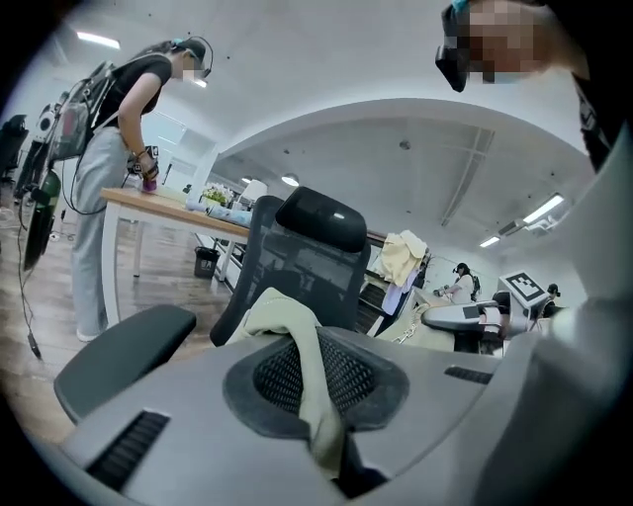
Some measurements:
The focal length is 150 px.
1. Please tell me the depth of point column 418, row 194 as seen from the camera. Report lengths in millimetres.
Approx. 3644 mm
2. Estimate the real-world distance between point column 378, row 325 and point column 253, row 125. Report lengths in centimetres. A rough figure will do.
Approx. 358 cm
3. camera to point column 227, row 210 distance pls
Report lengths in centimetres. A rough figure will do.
Approx. 58 cm
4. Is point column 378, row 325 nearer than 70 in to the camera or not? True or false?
True
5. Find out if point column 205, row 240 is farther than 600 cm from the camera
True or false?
False
